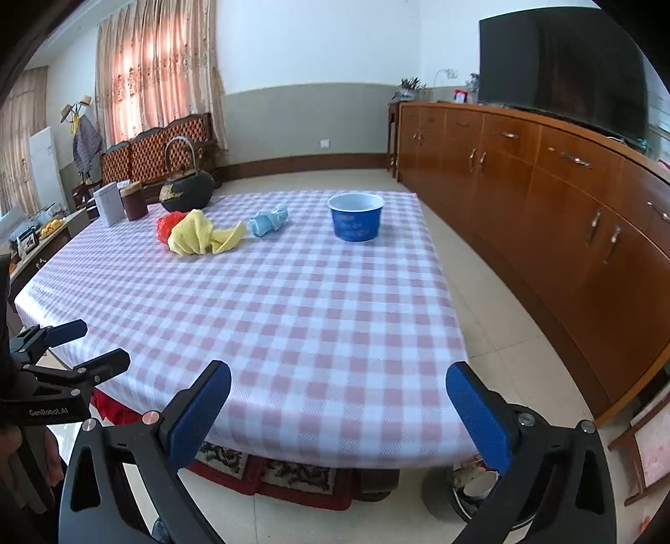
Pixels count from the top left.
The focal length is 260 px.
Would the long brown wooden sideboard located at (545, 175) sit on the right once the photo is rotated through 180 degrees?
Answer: no
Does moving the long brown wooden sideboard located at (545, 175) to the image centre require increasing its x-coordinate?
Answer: no
